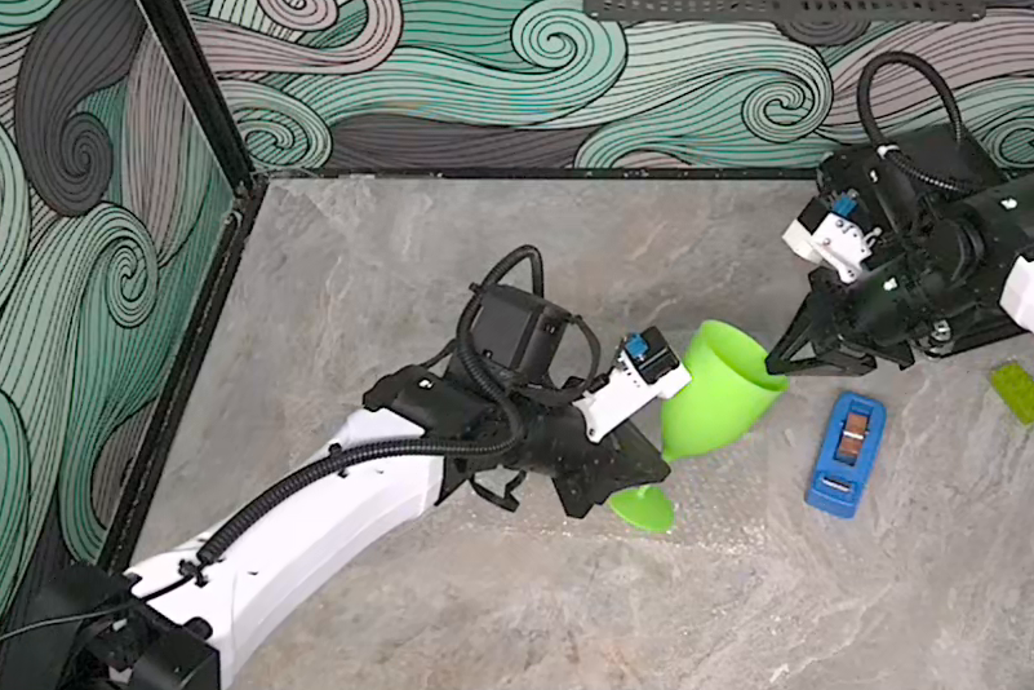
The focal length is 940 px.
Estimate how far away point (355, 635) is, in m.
0.86
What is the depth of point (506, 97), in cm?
120.1
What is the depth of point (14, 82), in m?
0.84
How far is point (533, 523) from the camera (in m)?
0.93
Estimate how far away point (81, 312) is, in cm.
94.0
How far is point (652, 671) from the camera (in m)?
0.84
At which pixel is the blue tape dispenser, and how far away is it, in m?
(848, 447), 0.936 m
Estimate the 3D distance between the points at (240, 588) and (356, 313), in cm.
66.2
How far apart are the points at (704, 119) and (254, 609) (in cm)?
88.3
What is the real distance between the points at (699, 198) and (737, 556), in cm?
48.3
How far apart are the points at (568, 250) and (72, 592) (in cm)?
76.2
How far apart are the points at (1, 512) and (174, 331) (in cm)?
32.7
